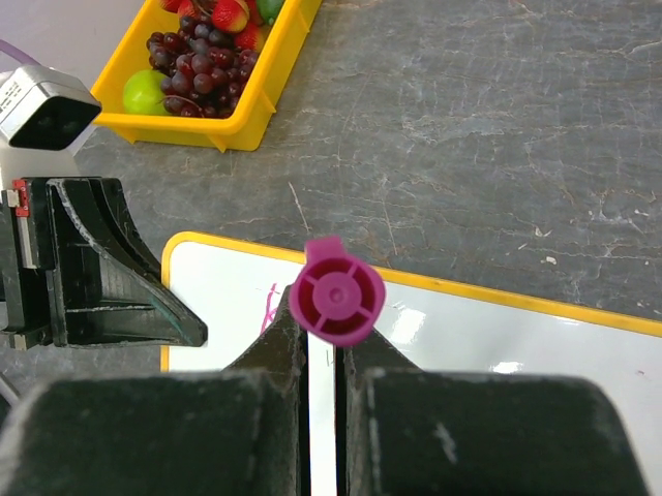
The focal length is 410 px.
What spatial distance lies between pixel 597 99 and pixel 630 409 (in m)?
0.298

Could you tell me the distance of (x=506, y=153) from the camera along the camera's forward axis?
363mm

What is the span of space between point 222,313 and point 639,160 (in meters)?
0.345

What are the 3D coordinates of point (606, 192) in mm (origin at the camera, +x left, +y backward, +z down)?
(-224, -323, -45)

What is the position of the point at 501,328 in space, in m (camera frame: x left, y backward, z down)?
(-0.077, -0.181, 0.036)

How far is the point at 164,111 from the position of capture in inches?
18.50

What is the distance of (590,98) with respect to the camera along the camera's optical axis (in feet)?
1.180

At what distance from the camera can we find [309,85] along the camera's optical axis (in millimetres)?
475

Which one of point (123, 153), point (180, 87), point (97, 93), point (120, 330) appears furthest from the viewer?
point (123, 153)

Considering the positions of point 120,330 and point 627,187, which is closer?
point 120,330

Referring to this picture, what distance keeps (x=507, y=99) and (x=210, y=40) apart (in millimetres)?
340

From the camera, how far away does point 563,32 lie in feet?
1.300

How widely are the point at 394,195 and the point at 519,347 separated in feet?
0.735

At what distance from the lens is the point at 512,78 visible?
393 millimetres

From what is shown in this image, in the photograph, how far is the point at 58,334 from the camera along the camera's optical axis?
0.757 feet

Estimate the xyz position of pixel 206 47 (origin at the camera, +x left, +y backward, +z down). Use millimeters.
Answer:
(143, -469, -236)

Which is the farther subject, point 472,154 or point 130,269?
point 472,154

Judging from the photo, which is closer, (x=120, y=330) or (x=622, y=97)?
(x=120, y=330)

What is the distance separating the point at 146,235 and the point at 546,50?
46.5cm

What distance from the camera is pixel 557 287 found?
30.6 centimetres

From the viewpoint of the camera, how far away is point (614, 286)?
29.5 centimetres

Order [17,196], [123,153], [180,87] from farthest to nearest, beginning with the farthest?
[123,153], [180,87], [17,196]

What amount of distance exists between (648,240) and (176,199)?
0.453m
